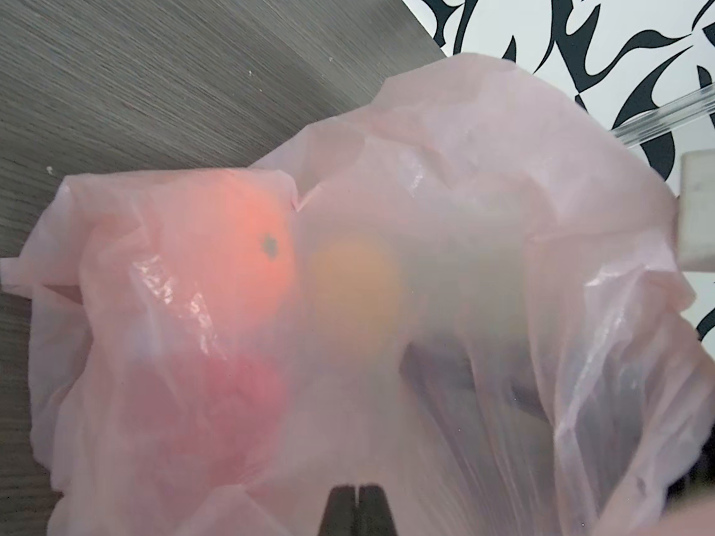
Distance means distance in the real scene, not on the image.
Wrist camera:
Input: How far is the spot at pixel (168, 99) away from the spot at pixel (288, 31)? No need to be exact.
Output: About 15 cm.
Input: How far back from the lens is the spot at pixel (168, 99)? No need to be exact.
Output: Close to 24 cm.
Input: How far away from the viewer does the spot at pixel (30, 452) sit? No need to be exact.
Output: About 15 cm.
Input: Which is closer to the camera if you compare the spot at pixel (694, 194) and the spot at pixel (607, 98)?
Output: The spot at pixel (694, 194) is nearer the lens.
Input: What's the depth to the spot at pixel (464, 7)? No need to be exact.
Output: The depth is 63 cm.
